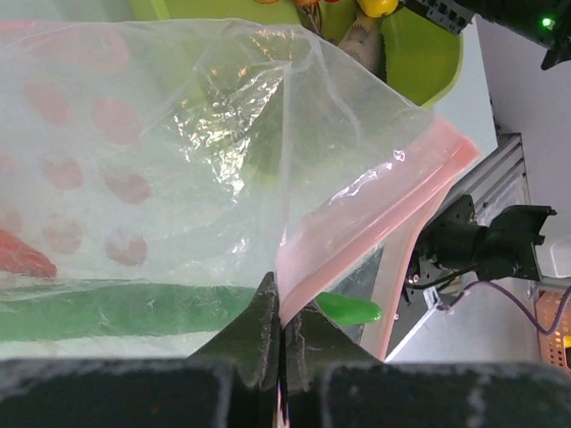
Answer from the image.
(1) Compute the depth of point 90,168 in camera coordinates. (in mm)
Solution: Roughly 324 millimetres.
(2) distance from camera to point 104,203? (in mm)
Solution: It's about 327 millimetres away.
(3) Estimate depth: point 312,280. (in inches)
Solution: It's about 4 inches away.
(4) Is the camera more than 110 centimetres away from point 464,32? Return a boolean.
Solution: False
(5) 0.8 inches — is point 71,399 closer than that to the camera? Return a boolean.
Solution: False
